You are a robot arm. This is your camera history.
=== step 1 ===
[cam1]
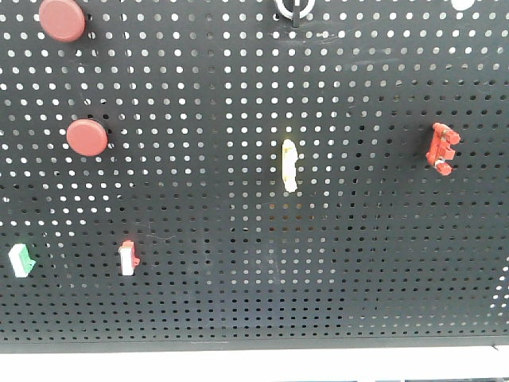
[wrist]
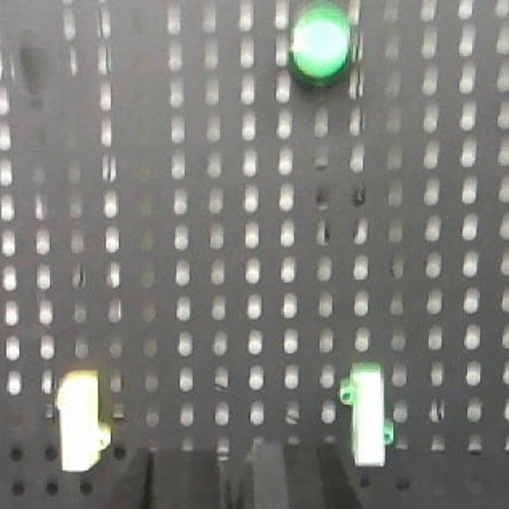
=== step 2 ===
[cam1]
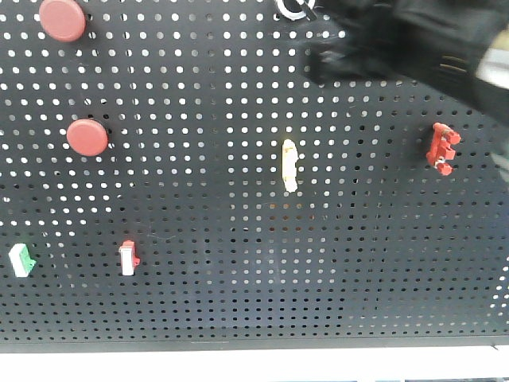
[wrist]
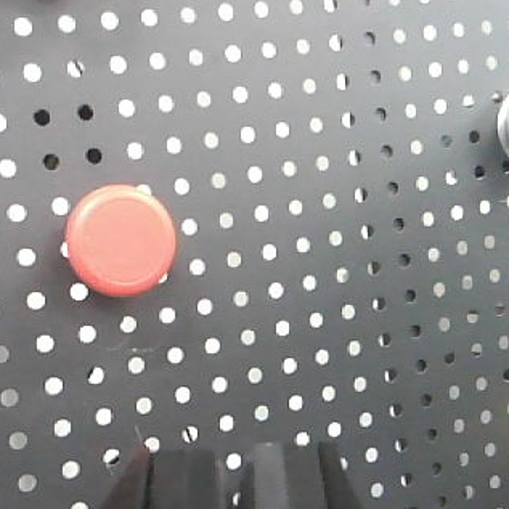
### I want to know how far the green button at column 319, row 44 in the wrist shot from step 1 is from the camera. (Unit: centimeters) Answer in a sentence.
The green button at column 319, row 44 in the wrist shot from step 1 has a depth from the camera of 33.0cm.

